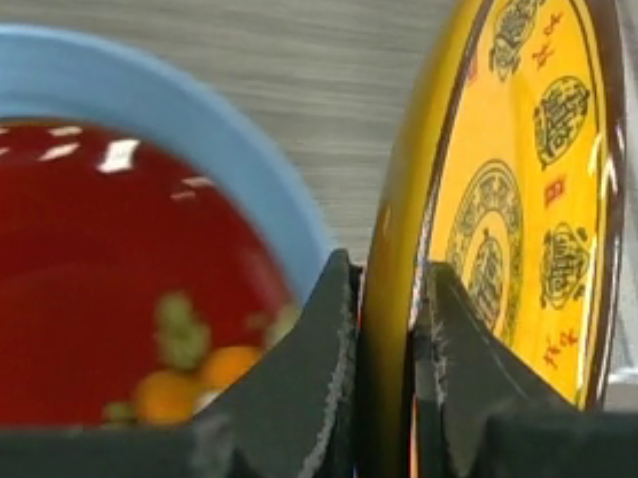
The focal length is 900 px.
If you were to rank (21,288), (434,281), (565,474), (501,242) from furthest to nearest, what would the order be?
(21,288) > (501,242) > (434,281) > (565,474)

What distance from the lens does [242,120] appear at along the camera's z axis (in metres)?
0.307

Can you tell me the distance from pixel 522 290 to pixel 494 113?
0.160 feet

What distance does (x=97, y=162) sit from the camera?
288mm

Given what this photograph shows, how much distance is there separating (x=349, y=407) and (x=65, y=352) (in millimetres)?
194

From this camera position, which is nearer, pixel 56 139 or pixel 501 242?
pixel 501 242

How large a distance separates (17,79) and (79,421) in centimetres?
10.4

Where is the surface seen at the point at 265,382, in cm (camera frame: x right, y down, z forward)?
(-0.5, 1.5, 9.6)

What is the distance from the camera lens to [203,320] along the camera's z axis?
0.298 m

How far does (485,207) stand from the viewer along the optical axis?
7.40 inches

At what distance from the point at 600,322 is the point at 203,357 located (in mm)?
129

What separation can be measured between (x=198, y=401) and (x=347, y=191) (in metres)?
0.109

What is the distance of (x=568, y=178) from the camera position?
0.215 meters

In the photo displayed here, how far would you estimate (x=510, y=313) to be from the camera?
20.8 cm

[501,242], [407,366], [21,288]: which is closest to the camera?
[407,366]

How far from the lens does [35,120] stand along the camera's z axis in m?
0.280

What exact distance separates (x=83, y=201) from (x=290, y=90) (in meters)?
0.105

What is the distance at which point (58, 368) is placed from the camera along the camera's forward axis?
27.4 centimetres

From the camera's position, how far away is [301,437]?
80mm

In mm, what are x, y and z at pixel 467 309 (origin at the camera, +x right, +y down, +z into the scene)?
(20, 9, 120)

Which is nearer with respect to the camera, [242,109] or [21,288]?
[21,288]

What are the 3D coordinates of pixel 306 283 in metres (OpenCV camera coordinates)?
(-0.004, 0.015, 0.312)

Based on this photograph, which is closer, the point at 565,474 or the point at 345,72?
the point at 565,474
